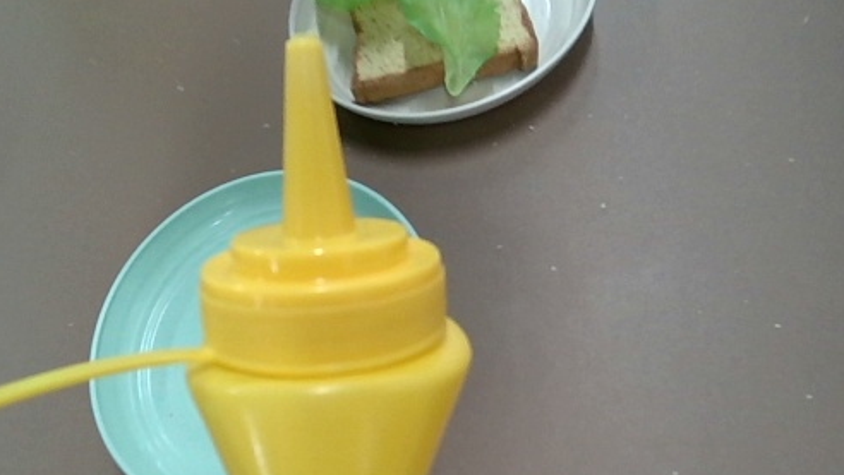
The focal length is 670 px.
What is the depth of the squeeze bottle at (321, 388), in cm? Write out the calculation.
Real span ≈ 3.8 cm
Edge pixels: (211, 353), (443, 428)
Span in the image = sqrt((443 - 211)^2 + (428 - 353)^2) = 244 px
Distance = focal length * real span / span in the image = 670 * 3.8 / 244 = 10.4 cm
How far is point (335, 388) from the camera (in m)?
0.099
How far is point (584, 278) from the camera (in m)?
0.353
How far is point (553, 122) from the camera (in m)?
0.397
